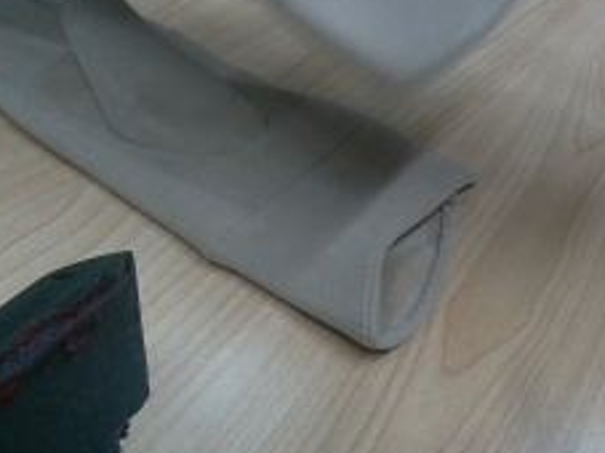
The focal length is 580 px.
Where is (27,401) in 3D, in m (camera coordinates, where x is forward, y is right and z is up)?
(0.064, -0.029, -0.019)

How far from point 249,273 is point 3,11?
175mm

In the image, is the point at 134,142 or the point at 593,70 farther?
the point at 593,70

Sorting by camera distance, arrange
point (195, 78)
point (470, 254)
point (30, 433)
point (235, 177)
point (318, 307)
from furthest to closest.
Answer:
1. point (195, 78)
2. point (235, 177)
3. point (470, 254)
4. point (318, 307)
5. point (30, 433)

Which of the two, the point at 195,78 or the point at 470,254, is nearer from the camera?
the point at 470,254

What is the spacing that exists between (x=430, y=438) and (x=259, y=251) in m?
0.076

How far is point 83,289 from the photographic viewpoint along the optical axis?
0.076 metres

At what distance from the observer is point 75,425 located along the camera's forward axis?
71mm

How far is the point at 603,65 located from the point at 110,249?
252mm

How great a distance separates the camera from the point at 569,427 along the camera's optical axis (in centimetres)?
13.9

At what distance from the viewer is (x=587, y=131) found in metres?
0.239

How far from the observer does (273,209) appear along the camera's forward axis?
0.640 feet

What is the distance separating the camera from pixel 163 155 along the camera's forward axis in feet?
0.706

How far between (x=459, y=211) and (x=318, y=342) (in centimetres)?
7.5

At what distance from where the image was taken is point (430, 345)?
15.7 cm

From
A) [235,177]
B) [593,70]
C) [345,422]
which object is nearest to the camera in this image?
[345,422]

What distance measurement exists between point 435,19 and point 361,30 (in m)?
0.021

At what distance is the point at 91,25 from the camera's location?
0.241m

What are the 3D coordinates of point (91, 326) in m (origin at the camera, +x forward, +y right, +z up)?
(0.074, -0.026, -0.013)

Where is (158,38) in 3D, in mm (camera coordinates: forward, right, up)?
(244, -57, 75)

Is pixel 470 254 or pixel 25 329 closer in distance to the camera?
pixel 25 329

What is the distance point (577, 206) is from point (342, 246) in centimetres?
9.1

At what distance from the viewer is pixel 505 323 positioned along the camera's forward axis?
0.537ft
